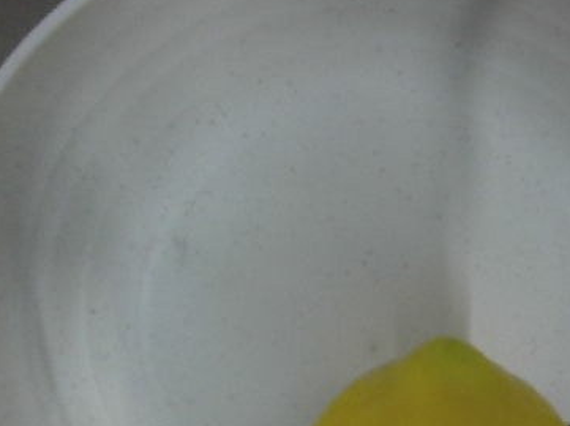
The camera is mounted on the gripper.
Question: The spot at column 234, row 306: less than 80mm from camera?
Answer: No

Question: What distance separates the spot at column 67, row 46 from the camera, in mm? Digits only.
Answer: 153

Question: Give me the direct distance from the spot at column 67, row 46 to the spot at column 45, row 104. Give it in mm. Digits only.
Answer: 15

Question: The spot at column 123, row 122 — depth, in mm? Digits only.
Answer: 171

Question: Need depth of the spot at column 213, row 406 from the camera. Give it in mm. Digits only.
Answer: 191

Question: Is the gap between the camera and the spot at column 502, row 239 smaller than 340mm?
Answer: Yes

